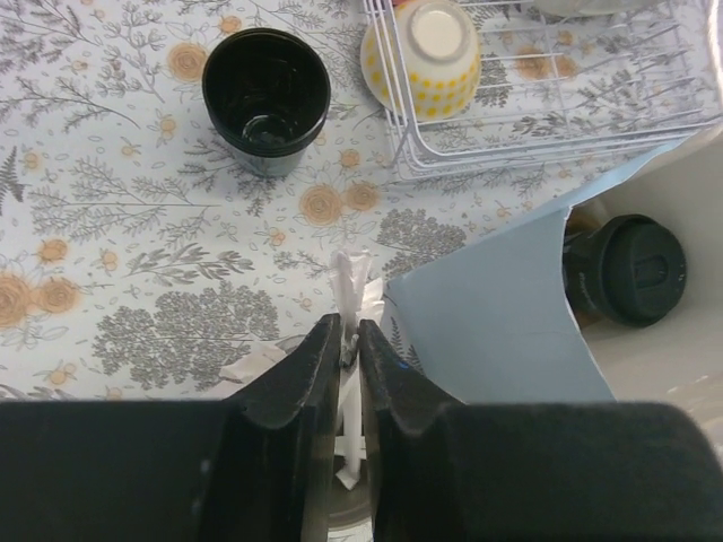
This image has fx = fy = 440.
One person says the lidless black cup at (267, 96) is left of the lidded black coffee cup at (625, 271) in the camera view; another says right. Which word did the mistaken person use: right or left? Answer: Right.
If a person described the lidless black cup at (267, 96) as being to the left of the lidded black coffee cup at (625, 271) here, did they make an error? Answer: No.
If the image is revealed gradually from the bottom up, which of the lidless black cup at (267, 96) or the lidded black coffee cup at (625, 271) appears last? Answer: The lidless black cup.
